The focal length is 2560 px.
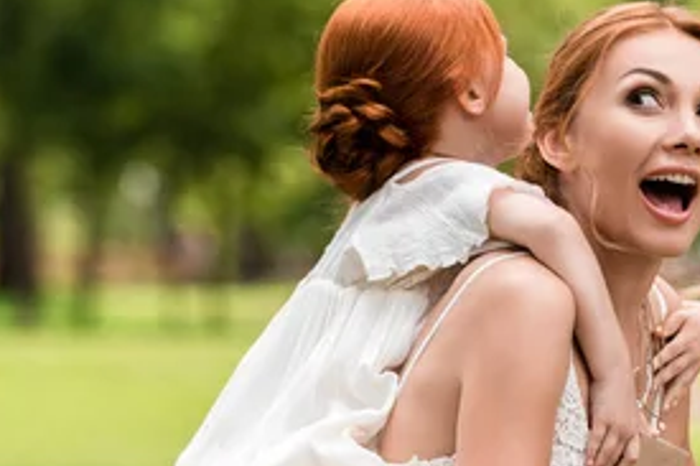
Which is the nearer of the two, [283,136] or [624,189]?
[624,189]

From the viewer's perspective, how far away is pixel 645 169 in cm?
390

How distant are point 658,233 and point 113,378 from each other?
94.6 feet

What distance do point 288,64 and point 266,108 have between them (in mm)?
915

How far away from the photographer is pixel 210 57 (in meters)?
47.2

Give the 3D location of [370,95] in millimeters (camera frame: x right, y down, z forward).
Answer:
(30, -202, 3776)

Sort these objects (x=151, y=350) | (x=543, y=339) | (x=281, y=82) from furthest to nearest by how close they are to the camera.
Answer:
(x=281, y=82), (x=151, y=350), (x=543, y=339)

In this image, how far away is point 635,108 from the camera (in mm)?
3939

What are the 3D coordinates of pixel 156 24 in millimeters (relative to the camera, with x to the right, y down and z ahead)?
(-3387, -3661, 45314)

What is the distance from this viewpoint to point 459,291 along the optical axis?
3.63 metres

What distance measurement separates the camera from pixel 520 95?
151 inches

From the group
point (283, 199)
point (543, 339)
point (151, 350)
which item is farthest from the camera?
point (283, 199)

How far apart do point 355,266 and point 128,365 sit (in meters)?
31.7

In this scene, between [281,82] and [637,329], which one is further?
[281,82]

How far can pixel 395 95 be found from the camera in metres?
3.78

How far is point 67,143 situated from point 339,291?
43603 millimetres

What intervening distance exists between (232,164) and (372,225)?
44494mm

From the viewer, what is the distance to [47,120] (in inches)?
1829

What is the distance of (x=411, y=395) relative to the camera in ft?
12.0

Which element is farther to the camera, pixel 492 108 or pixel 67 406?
pixel 67 406

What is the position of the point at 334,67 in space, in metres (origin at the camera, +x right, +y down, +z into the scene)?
(-0.02, -0.25, 3.81)

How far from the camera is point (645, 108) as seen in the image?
155 inches

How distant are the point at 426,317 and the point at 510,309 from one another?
197mm
